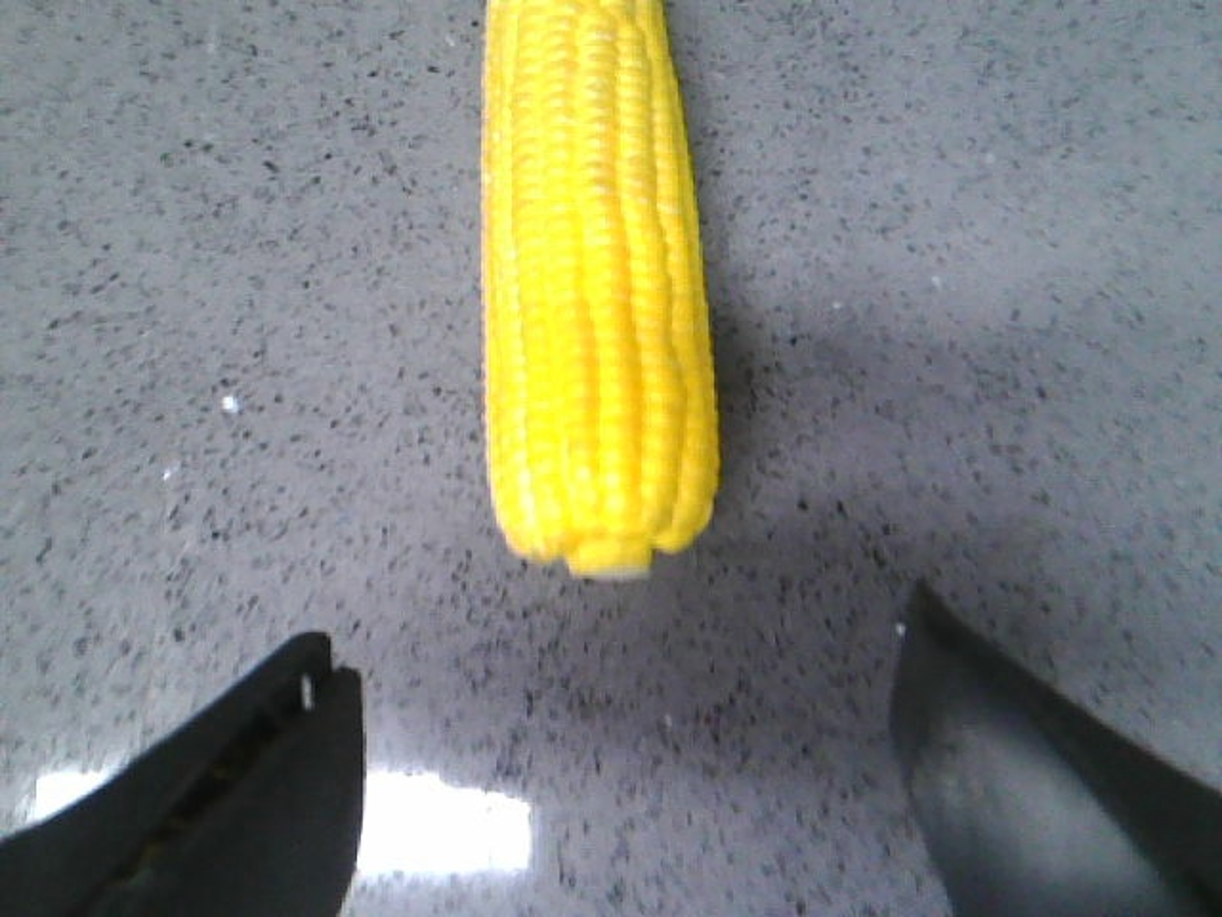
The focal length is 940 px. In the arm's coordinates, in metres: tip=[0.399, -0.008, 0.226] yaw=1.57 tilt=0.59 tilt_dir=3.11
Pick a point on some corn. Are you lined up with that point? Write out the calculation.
Corn: pixel (598, 289)
Where the gripper would land: (621, 677)
Error right in the picture ≈ -0.002 m
Error up in the picture ≈ 0.079 m
Picture right, in the arm's axes = (cos(yaw), sin(yaw)) = (cos(1.57), sin(1.57)) = (0.001, 1.000)
Picture up, in the arm's axes = (-sin(yaw), cos(yaw)) = (-1.000, 0.001)
Move = error right · picture right + error up · picture up = -0.002 · (0.001, 1.000) + 0.079 · (-1.000, 0.001) = (-0.079, -0.002) m
New position = tip + move = (0.399, -0.008) + (-0.079, -0.002) = (0.320, -0.010) m
Length of the move = √((-0.079)² + (-0.002)²) = 0.079 m
Lined up (within 0.02 m)? 0.079 ≥ 0.02, so no
